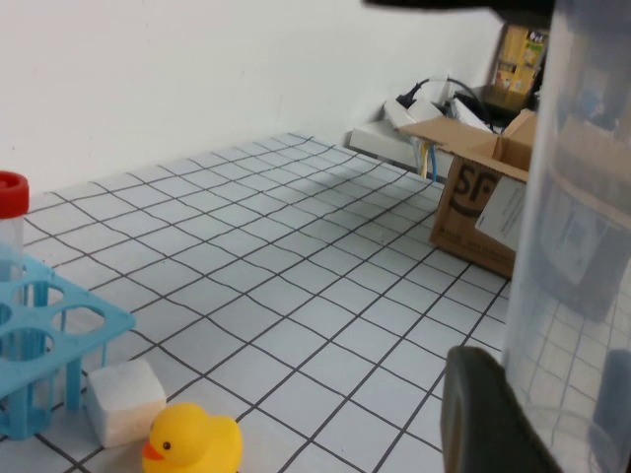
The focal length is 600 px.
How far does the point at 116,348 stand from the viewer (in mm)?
378

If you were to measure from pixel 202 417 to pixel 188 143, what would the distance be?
495mm

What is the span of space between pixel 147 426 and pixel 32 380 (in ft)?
0.209

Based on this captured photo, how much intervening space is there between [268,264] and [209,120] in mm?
295

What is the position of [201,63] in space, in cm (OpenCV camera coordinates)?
(-13.3, -20.5, 69.3)

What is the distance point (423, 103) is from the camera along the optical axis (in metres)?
1.259

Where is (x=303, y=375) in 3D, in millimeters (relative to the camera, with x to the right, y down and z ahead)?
(-9, 89, 395)

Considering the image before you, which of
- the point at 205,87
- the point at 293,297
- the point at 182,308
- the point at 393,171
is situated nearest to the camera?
the point at 182,308

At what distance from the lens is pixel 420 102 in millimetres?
1261

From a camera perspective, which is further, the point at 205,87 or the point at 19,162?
the point at 205,87

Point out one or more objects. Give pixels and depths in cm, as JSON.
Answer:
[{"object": "cardboard box", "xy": [459, 226], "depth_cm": 61.3}, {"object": "white sheet", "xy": [503, 213], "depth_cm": 58.4}, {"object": "yellowish packet", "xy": [518, 57], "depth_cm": 219.2}]

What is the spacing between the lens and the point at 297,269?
0.532 m

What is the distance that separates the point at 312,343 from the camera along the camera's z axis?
0.432 m

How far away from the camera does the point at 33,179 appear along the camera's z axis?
0.547m

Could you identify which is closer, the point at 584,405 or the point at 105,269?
the point at 584,405

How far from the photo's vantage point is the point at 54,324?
1.068 ft

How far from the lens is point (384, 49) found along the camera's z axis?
1.156 m

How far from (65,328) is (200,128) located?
0.448 meters
